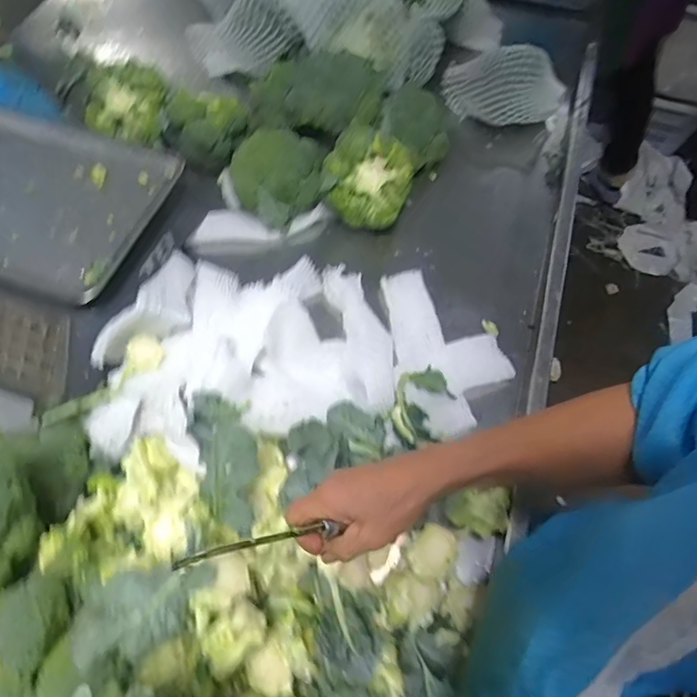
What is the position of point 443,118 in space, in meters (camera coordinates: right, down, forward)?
(0.153, -0.371, 0.793)

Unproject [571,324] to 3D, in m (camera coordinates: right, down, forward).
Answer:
(0.694, -0.074, 1.531)

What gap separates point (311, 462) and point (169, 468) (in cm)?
15.8

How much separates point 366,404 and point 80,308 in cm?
34.0

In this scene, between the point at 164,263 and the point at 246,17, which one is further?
the point at 246,17

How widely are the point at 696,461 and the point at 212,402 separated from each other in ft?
1.37

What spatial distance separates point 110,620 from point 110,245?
0.40 m

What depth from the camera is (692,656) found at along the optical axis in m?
0.20

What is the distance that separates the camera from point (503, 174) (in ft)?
2.74

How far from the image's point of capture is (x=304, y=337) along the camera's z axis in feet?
1.94

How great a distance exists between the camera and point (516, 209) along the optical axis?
33.02 inches

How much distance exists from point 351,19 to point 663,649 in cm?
75.7

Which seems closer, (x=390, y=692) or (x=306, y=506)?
(x=306, y=506)

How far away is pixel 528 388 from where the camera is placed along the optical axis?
0.64 metres

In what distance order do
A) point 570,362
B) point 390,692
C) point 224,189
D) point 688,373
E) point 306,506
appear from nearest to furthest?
1. point 688,373
2. point 306,506
3. point 390,692
4. point 224,189
5. point 570,362

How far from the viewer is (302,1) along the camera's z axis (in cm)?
67.7

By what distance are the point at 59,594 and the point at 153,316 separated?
281 millimetres

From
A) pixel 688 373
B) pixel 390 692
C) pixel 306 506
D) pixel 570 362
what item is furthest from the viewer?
pixel 570 362

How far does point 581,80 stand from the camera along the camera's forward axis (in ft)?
2.79

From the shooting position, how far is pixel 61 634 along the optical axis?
402 mm

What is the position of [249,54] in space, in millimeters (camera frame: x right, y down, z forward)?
(-162, -481, 805)

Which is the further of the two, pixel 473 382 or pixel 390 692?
pixel 473 382

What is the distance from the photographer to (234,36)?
2.613ft
